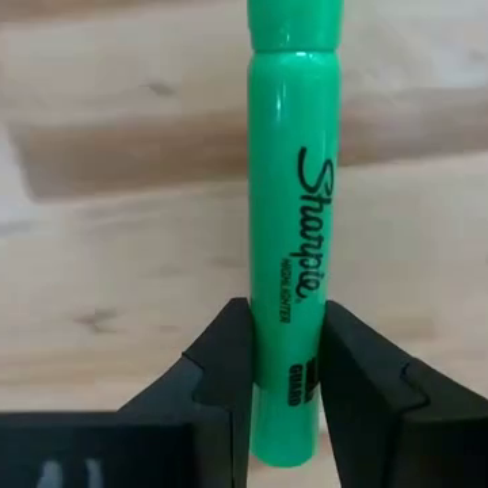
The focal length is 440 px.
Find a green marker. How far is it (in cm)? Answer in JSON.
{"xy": [293, 25], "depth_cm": 7.0}
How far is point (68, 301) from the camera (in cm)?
13.4
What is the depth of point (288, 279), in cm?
8.4
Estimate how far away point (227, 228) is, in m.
0.128
